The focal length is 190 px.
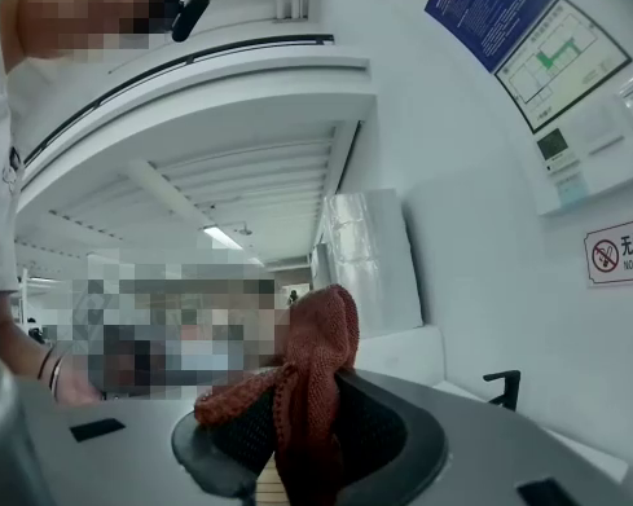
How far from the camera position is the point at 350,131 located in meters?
1.456

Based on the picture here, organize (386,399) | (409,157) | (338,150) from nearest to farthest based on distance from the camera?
1. (386,399)
2. (409,157)
3. (338,150)

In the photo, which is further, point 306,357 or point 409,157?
point 409,157

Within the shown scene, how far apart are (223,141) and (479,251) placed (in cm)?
196.7

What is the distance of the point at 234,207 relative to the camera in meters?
2.743

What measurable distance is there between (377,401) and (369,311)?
2.622 feet

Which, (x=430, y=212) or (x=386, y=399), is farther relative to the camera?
(x=430, y=212)

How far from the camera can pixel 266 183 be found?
91.07 inches

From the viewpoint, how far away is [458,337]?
63.2 centimetres

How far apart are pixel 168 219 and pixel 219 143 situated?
5.922 feet

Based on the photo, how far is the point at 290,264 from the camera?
18.246 feet

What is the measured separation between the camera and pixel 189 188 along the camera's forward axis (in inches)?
81.01

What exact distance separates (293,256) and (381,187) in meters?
4.574

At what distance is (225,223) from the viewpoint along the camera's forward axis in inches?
119.50

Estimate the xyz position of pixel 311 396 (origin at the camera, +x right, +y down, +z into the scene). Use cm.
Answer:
(-0.2, 6.9, 7.9)

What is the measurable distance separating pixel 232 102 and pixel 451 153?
1.179m

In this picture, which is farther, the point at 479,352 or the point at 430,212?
the point at 430,212

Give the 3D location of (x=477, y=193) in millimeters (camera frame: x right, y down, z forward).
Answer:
(529, -206, 538)

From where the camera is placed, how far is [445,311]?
0.717 metres

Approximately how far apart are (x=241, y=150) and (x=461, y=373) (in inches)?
88.30

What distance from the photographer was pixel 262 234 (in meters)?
3.968

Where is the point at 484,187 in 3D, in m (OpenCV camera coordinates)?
(0.533, -0.220, 0.503)

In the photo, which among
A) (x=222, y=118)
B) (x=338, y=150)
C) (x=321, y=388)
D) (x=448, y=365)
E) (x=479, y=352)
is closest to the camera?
(x=321, y=388)
